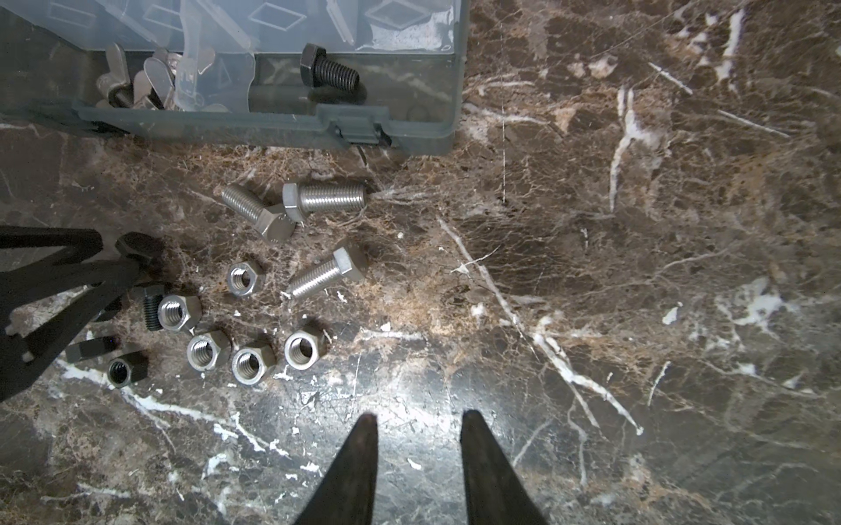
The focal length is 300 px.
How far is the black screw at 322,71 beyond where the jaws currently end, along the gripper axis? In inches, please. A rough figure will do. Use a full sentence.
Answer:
Moving straight along its axis, the tool tip reaches the level of the black screw at 322,71 after 6 in.
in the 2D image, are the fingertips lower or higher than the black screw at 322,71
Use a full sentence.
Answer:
In the 2D image, the fingertips appear lower than the black screw at 322,71.
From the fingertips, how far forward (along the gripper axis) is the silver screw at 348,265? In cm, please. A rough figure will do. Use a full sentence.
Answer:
Projected onto the approach axis, the distance from the fingertips to the silver screw at 348,265 comes to 10 cm.
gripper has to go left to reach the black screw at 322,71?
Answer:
Yes.
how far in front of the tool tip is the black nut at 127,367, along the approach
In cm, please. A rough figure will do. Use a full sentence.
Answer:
Along the gripper's pointing direction, the black nut at 127,367 lies ahead of the fingertips by 9 cm.
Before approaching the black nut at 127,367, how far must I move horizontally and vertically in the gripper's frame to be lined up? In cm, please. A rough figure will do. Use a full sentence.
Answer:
The sideways and vertical offset from the gripper's axis to the black nut at 127,367 is 21 cm to the left and 7 cm down.
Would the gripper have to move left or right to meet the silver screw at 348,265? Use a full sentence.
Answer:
Relative to my fingers, the silver screw at 348,265 is on my left.
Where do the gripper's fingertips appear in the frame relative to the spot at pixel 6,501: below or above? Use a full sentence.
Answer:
The gripper's fingertips appear above the spot at pixel 6,501 in the frame.
